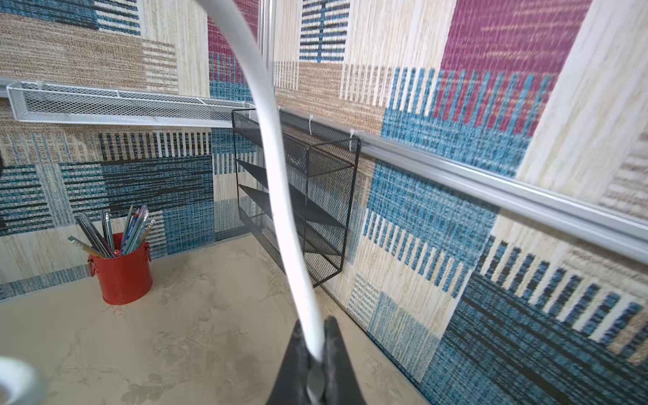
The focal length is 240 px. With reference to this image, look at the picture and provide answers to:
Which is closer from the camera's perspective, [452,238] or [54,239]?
[452,238]

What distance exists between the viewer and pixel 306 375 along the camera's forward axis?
70 millimetres

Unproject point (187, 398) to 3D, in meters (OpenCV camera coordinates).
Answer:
(-0.223, 0.297, 0.388)

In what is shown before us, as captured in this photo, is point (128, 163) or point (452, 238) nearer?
point (452, 238)

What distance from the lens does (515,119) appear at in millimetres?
304

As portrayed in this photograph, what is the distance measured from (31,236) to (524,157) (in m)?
0.938

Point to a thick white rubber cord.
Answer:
[275,171]

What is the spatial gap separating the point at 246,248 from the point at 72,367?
41.6 cm

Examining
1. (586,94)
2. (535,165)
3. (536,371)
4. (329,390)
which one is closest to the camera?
(329,390)

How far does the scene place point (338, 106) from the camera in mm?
521

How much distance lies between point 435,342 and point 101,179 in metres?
0.797

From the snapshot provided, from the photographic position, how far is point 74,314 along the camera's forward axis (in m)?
0.474

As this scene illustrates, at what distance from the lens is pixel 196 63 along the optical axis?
590 millimetres

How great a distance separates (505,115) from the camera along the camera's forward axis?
31.1 cm

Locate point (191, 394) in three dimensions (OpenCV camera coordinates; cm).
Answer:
(-21.9, 29.5, 39.4)

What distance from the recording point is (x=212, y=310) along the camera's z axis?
0.534 metres

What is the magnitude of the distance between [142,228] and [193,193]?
0.193m

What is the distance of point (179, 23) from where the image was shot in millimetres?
539
